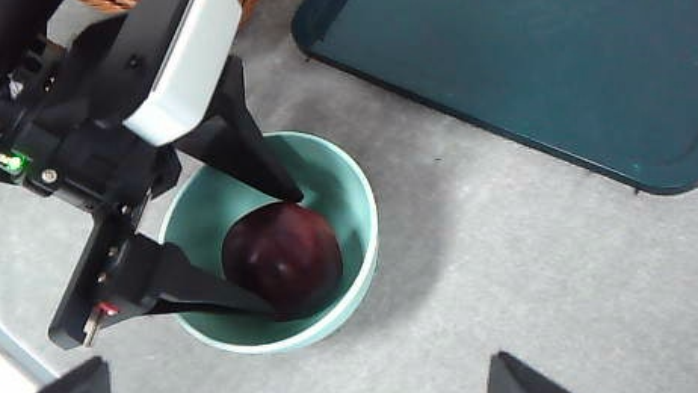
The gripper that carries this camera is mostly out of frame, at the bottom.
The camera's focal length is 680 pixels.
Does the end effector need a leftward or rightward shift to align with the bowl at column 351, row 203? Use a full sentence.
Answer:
Aligning the TCP with the bowl at column 351, row 203 requires a shift to the right.
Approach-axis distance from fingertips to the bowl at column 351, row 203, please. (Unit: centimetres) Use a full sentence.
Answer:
Looking down the gripper's axis, the fingertips are behind the bowl at column 351, row 203 by 24.3 cm.
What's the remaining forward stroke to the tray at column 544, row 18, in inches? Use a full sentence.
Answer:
Along the gripper's pointing direction, the tray at column 544, row 18 lies ahead of the fingertips by 12.2 in.
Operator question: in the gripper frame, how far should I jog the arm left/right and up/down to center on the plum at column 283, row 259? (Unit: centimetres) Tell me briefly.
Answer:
The gripper should go 0.8 cm left and 6.9 cm down.
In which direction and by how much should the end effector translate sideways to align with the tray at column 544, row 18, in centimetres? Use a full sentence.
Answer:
The lateral offset of the tray at column 544, row 18 from the gripper fingertips is 14.3 cm right.
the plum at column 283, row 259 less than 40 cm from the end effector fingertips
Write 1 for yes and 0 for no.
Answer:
1
